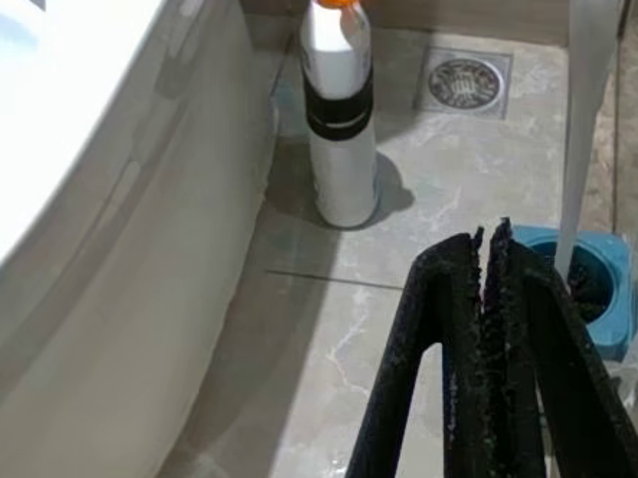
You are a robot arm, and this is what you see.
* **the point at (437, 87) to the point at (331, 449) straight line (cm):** 44.3
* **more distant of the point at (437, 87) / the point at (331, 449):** point at (437, 87)
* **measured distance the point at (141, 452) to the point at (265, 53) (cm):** 50.6
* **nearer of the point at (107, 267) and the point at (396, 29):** point at (107, 267)
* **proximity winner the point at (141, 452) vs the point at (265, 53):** point at (141, 452)
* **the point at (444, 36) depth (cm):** 107.1
